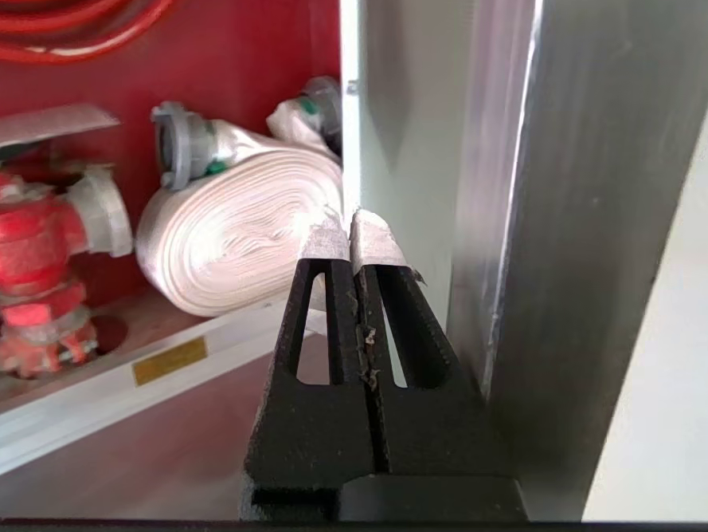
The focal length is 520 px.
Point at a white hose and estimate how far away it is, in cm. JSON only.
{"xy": [224, 227], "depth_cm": 67.1}
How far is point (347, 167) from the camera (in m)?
0.680
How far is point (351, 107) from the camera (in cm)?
64.5
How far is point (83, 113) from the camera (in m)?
0.560
